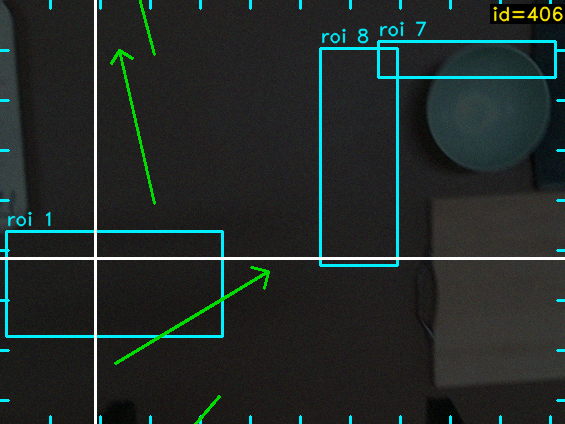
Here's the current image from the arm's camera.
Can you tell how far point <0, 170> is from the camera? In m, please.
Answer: 0.586 metres
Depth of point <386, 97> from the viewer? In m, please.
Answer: 0.561 metres
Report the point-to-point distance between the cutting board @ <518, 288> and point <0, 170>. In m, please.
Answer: 0.624 metres
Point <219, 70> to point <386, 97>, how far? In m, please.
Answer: 0.192 metres
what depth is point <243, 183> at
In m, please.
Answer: 0.579 metres
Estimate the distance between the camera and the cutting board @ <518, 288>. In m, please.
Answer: 0.571 metres
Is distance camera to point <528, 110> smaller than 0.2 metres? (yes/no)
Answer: No
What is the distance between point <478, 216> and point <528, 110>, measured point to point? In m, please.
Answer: 0.129 metres
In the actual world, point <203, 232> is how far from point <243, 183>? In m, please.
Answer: 0.075 metres
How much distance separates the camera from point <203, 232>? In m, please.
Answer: 0.587 metres
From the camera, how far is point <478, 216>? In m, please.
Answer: 0.563 metres
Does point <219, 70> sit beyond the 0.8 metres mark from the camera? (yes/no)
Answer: No
